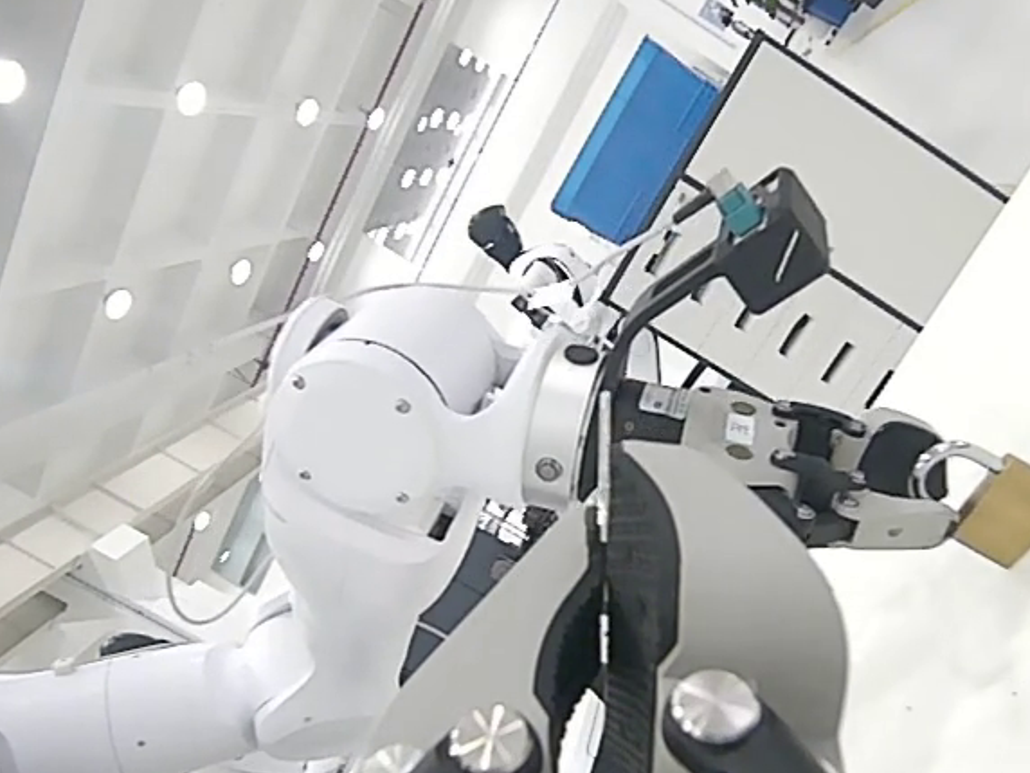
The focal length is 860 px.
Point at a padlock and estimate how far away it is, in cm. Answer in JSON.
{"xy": [1016, 505], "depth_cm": 36.3}
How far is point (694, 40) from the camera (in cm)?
625.8
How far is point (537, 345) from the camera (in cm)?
37.1
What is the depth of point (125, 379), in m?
5.488
